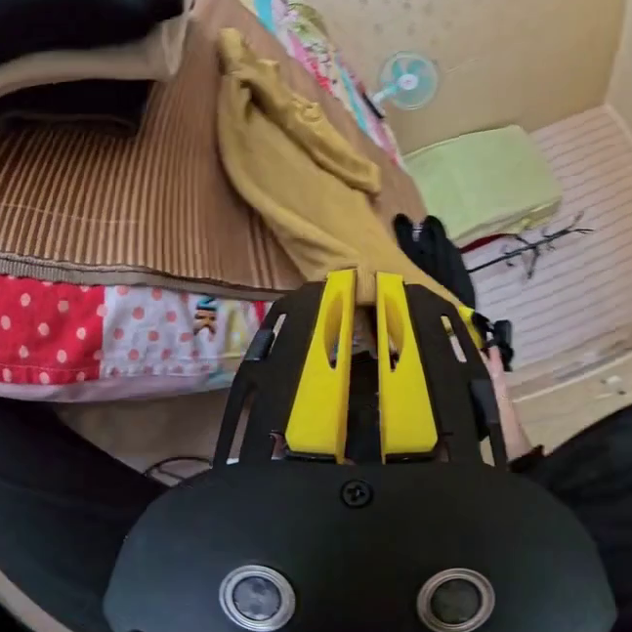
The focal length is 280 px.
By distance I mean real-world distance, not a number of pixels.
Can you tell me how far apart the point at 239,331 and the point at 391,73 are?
1807 mm

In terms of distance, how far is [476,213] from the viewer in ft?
6.578

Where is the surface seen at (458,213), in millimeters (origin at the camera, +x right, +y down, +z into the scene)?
(1231, -887, 2079)

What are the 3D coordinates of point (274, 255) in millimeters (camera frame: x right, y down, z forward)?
(-56, -79, 362)

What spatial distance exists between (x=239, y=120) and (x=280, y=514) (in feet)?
1.487

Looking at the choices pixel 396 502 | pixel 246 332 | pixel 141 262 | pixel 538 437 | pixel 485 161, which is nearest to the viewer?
pixel 396 502

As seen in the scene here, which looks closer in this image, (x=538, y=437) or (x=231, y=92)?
(x=231, y=92)

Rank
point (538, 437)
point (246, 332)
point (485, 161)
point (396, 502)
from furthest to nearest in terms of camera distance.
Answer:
point (485, 161) > point (538, 437) > point (246, 332) > point (396, 502)

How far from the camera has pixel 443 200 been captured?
213.7 cm

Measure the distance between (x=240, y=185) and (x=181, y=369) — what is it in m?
0.227

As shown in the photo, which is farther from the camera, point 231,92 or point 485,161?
point 485,161

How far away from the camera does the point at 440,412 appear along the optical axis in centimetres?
6.8

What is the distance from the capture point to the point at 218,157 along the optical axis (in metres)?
0.323

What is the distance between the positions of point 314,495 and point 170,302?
0.240 m

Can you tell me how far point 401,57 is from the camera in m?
1.113

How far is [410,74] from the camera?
117.5 cm

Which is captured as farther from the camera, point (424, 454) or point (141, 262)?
point (141, 262)

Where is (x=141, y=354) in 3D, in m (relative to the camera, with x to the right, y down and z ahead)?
(-0.160, 0.038, 0.230)

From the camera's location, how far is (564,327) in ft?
6.134

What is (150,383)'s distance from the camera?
25.5cm

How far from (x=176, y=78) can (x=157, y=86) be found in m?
0.045

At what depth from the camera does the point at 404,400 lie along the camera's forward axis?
0.239 feet
